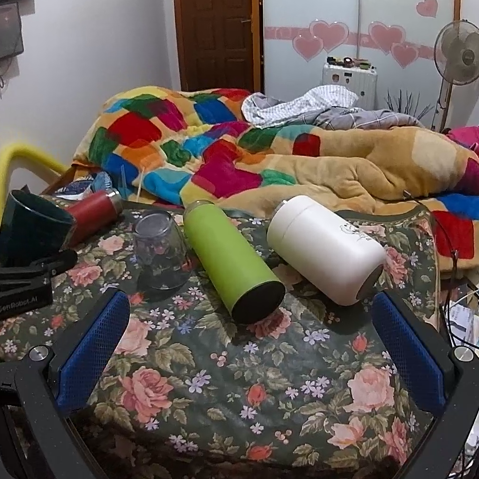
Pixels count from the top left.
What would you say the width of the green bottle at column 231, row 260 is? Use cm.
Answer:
about 6.1 cm
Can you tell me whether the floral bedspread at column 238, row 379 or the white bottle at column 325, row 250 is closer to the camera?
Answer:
the floral bedspread
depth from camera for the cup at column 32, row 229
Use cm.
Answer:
about 17.3 cm
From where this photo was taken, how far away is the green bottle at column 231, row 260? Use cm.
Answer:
about 30.7 cm
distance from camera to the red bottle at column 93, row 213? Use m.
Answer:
about 0.420 m
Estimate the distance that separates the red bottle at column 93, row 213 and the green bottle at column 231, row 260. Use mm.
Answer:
about 261 mm
